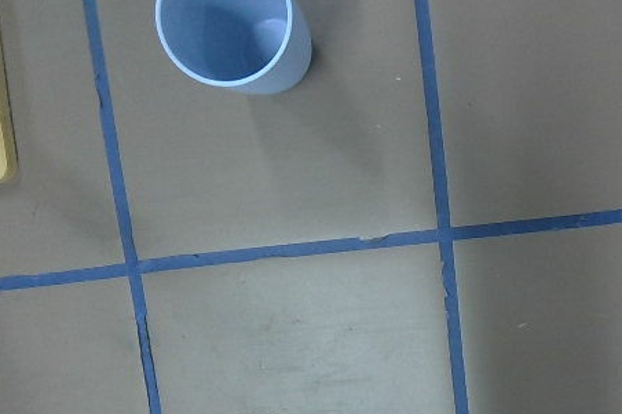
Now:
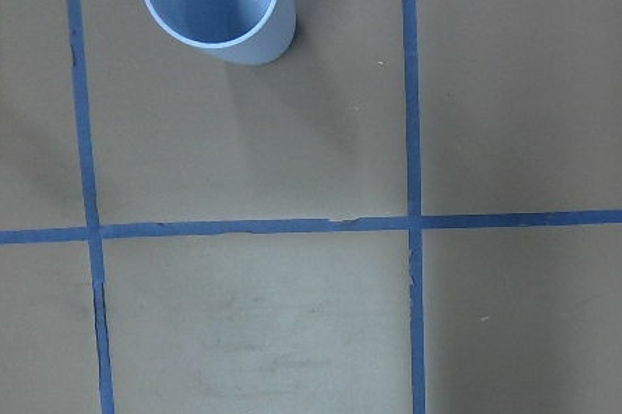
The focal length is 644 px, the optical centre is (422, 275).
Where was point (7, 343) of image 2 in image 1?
[60, 380]
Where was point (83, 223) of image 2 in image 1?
[122, 260]
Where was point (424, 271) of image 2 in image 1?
[458, 283]
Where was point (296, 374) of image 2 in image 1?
[339, 393]
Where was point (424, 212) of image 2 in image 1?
[454, 223]
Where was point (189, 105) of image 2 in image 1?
[214, 136]
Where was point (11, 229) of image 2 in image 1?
[55, 270]
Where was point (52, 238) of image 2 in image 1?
[94, 277]
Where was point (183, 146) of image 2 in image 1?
[212, 177]
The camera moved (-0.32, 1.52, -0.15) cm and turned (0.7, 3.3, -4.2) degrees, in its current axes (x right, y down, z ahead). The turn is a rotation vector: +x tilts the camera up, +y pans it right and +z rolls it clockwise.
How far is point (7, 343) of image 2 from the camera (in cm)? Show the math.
Match in image 1: (60, 380)
Lens distortion: small
Without the rotation = (60, 380) rotated by (-0.7, -3.3, 4.2) degrees = (1, 363)
Disparity in y = 363 - 343 = 20 px
Pixels from centre = 363 - 275 = 88 px
Depth = (focal length × move down - pixels from centre × move ahead) / disparity = (644 × 1.52 - 88 × (-0.15)) / 20 = (978.88 - (-13.2)) / 20 = 992.08 / 20 = 49.6 cm
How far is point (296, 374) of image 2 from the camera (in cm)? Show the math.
Match in image 1: (339, 393)
Lens distortion: small
Without the rotation = (339, 393) rotated by (-0.7, -3.3, 4.2) degrees = (292, 394)
Disparity in y = 394 - 374 = 20 px
Pixels from centre = 394 - 275 = 119 px
Depth = (focal length × move down - pixels from centre × move ahead) / disparity = (644 × 1.52 - 119 × (-0.15)) / 20 = (978.88 - (-17.85)) / 20 = 996.73 / 20 = 49.8 cm
